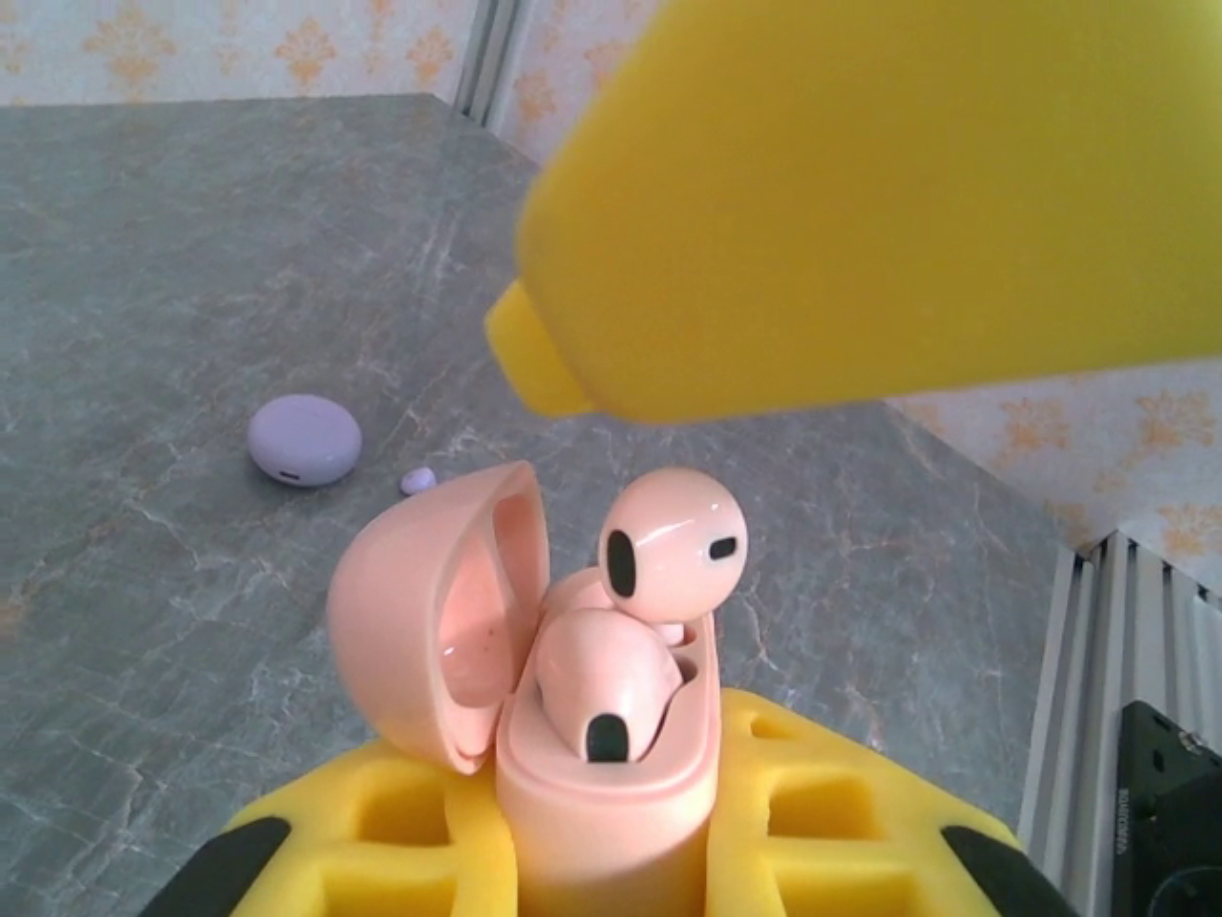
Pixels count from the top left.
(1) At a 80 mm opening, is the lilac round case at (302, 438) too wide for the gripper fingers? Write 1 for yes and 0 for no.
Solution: 0
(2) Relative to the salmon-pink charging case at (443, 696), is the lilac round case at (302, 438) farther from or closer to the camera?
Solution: farther
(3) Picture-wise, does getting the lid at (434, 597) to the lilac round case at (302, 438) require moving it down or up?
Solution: up
